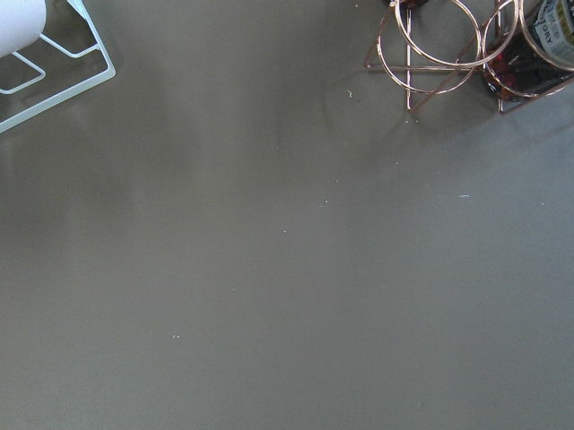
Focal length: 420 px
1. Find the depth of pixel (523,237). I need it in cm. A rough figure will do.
40 centimetres.
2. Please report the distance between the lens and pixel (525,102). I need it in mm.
402 millimetres.
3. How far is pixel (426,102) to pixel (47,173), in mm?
368 millimetres.
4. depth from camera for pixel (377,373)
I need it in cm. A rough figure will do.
39 centimetres.
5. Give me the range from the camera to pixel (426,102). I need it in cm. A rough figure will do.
40 centimetres.
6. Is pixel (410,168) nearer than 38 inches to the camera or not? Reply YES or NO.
YES.
